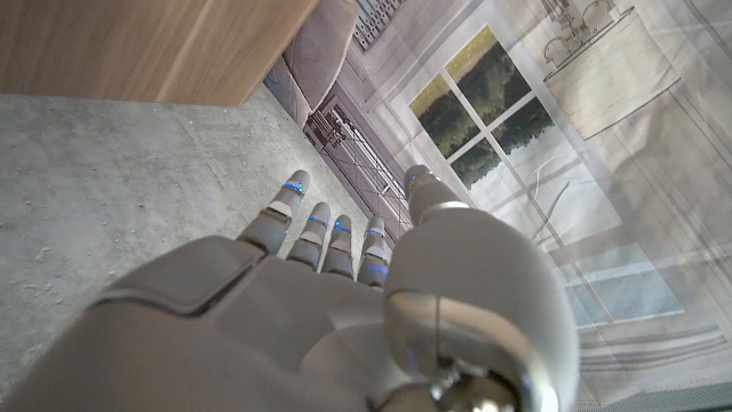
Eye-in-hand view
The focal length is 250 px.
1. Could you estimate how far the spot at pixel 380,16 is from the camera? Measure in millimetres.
~453 mm
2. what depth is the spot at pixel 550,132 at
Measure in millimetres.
~410 mm
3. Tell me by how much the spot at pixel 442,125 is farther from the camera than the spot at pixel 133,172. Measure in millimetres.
~120 mm
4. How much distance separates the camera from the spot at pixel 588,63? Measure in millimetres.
~359 mm
